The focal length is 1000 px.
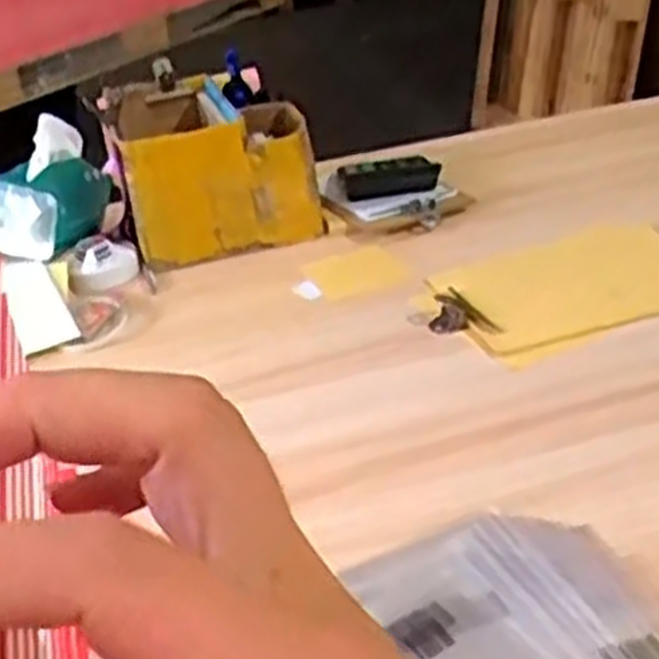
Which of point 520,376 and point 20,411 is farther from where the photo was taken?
point 520,376

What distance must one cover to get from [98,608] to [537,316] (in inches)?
32.47

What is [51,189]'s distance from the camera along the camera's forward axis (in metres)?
1.095

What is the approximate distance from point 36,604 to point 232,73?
1.155 metres

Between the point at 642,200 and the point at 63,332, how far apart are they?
65.7cm

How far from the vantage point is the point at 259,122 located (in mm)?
1213

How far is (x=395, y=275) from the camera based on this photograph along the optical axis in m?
1.095

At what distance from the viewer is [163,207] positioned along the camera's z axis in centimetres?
110.5

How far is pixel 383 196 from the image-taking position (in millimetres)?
1186

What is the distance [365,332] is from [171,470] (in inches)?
32.60

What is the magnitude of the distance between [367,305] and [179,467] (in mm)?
864

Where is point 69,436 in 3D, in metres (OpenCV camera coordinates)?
(-0.045, 0.018, 0.171)

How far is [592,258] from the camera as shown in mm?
995

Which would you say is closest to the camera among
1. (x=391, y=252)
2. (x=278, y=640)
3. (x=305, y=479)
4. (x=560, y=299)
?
(x=278, y=640)

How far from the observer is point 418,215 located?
1.147m

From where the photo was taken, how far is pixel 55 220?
3.623ft

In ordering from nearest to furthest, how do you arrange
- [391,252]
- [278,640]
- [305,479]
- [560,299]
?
[278,640], [305,479], [560,299], [391,252]

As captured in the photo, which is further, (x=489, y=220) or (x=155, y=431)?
(x=489, y=220)

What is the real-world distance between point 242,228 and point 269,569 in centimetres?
97.6

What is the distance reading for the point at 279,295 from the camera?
106.2 cm

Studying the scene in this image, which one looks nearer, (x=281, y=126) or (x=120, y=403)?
(x=120, y=403)

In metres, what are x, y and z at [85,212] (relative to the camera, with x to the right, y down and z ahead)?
(-0.283, -0.135, 1.169)

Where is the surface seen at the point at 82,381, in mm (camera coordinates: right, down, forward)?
(-42, 9, 172)
